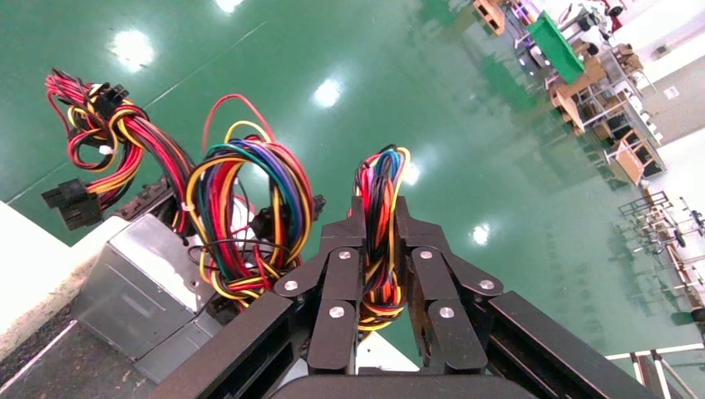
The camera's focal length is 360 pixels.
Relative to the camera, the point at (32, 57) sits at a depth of 112.4 centimetres.
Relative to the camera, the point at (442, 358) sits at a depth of 7.6 centimetres.
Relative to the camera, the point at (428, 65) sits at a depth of 282.0 centimetres.
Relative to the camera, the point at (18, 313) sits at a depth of 21.7 centimetres.
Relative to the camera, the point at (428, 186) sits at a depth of 222.0 centimetres.
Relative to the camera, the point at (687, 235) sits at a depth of 462.5 centimetres.
